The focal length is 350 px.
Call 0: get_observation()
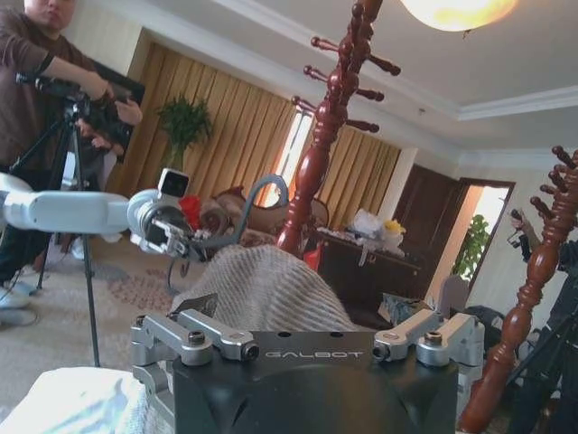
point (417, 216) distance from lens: 16.6 ft
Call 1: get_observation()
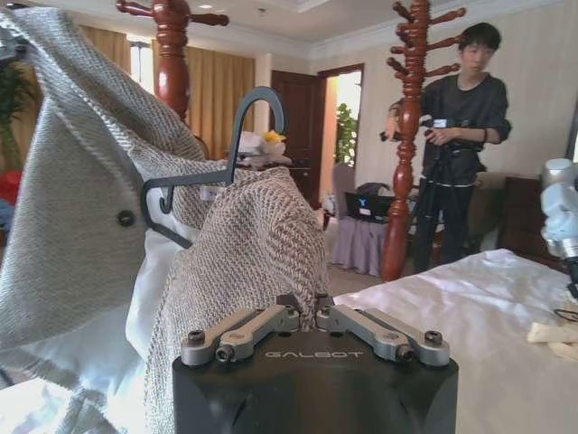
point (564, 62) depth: 9.3 ft
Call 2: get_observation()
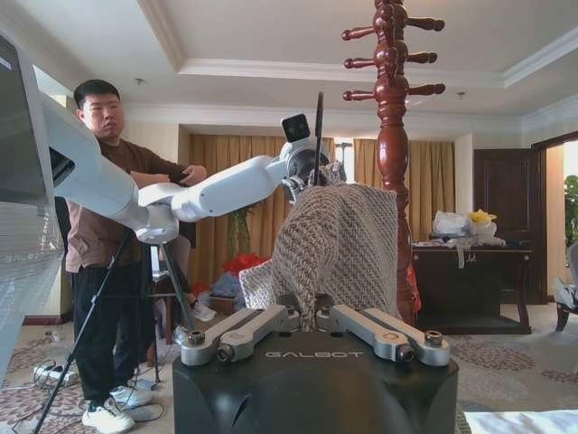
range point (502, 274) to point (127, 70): 13.9 ft
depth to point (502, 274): 11.5 ft
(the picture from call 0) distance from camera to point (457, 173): 17.3 ft
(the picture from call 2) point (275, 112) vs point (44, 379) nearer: point (44, 379)
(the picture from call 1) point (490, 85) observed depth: 6.4 ft
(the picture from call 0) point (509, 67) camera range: 9.3 ft
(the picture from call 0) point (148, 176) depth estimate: 15.7 ft
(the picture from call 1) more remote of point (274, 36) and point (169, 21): point (274, 36)
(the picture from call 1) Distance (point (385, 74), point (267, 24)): 5.2 ft
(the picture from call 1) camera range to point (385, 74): 14.1 ft
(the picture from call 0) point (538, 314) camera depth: 11.4 ft
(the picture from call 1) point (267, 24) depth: 14.4 ft
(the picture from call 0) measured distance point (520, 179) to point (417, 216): 4.4 ft
